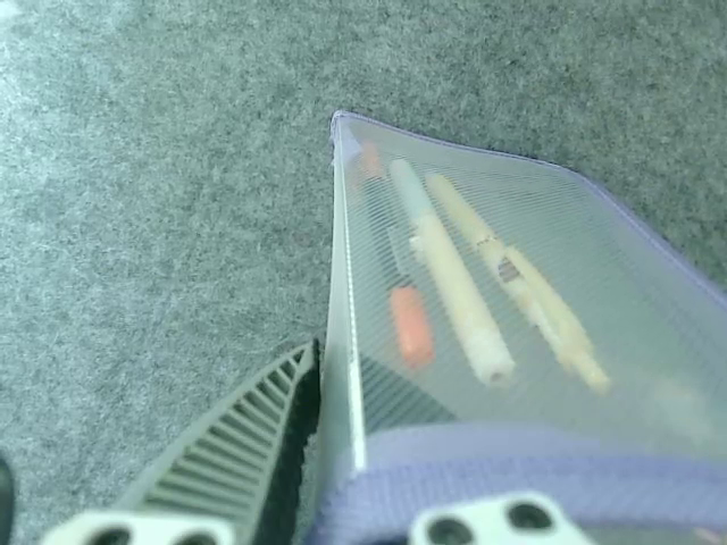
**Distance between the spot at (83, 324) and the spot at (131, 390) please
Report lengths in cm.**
That's roughly 3.8 centimetres.

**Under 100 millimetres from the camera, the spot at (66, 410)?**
No.

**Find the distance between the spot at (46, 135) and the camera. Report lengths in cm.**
Approximately 21.7 centimetres.

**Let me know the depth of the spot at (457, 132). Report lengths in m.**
Roughly 0.236 metres.

